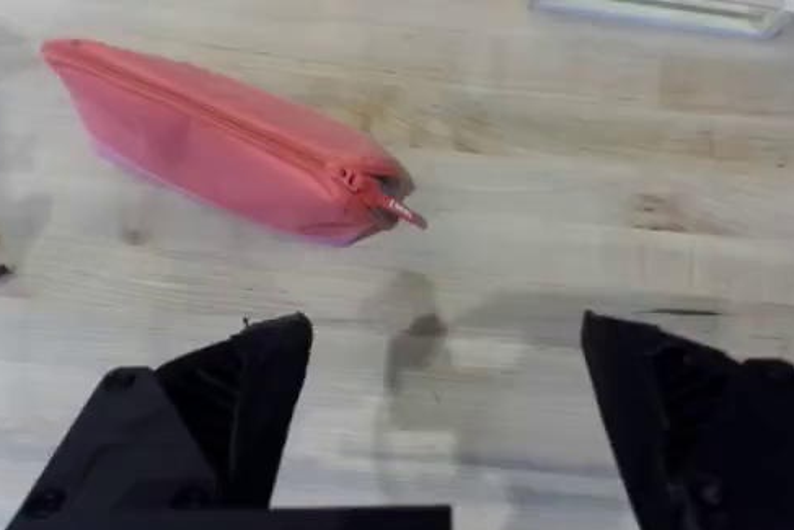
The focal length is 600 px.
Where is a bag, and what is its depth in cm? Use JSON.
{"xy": [216, 145], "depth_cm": 35.6}
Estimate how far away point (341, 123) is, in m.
0.443
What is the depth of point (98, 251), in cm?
43.5
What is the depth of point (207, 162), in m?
0.371
